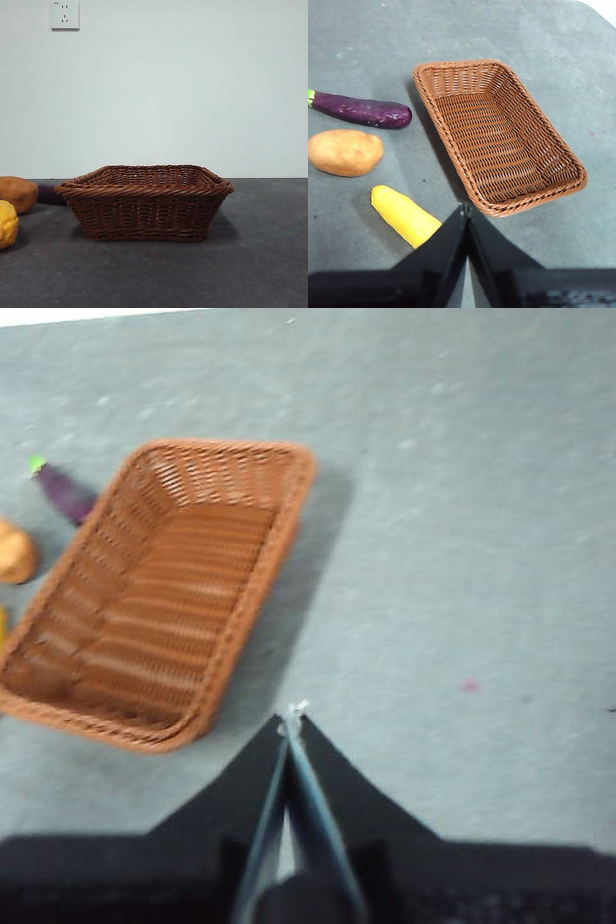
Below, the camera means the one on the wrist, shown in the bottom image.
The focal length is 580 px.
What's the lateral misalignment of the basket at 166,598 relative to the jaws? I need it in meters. That's 0.116 m left.
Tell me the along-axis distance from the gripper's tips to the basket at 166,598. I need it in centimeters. Approximately 37.5 cm.
